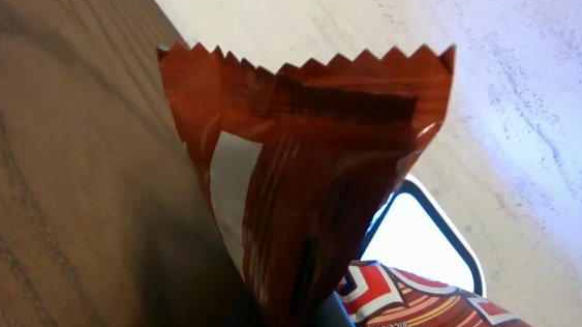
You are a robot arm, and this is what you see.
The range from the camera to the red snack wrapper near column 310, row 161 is 6.3 cm.
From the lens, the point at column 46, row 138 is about 13.5 cm away.
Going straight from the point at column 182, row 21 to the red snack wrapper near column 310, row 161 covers 20.0 cm.
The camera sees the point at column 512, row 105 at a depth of 16.4 cm.
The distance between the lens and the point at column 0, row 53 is 13.8 cm.
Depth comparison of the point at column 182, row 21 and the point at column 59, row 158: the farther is the point at column 182, row 21.
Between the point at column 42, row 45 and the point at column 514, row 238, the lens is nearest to the point at column 42, row 45.
